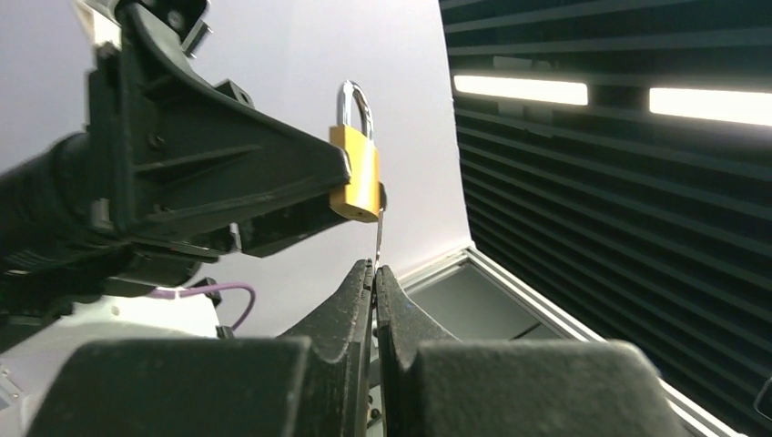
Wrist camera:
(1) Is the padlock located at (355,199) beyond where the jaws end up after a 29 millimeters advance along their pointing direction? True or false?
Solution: false
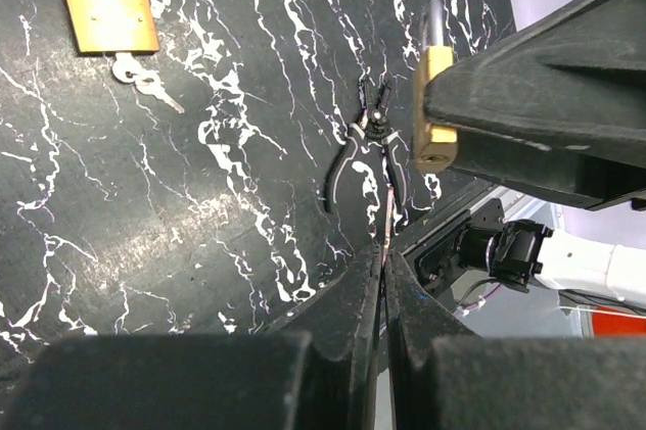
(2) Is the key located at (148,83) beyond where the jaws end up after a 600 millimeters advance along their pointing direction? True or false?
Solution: false
